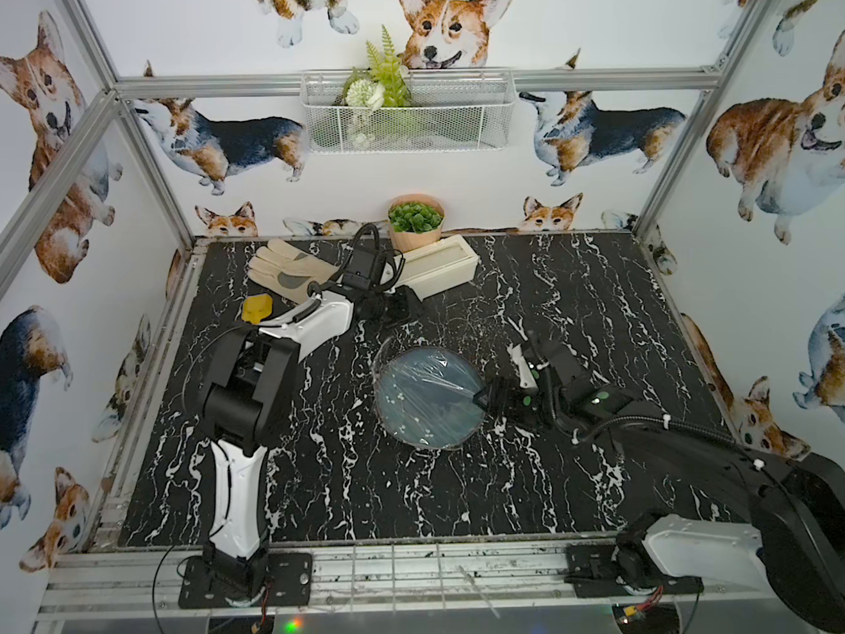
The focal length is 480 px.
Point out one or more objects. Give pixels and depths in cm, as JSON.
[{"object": "green fern with white flower", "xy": [379, 82], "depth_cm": 83.6}]
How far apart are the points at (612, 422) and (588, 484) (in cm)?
32.3
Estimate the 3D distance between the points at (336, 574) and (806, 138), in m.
1.049
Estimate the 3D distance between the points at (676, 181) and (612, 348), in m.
0.433
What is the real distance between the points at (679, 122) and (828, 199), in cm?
36.7
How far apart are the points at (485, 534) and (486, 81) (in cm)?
82.0
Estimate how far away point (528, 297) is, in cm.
112.3
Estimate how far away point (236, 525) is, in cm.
61.4
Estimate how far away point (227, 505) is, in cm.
60.4
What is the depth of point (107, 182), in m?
0.934
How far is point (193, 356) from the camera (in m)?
1.023
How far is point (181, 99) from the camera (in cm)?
98.2
